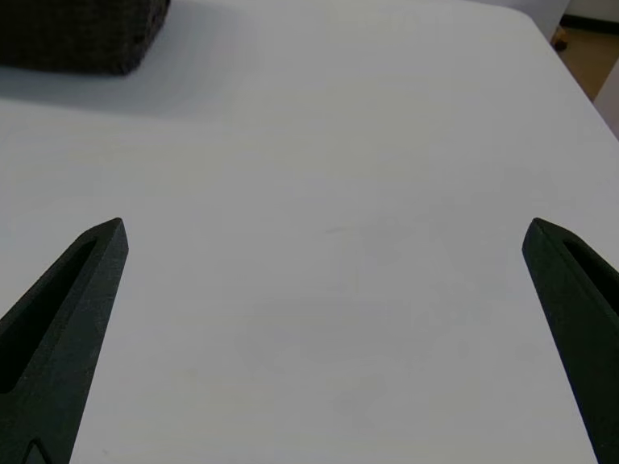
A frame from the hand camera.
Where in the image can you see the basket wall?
<9, 13>

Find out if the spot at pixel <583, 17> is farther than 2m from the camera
yes

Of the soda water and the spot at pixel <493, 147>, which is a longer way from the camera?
not in frame

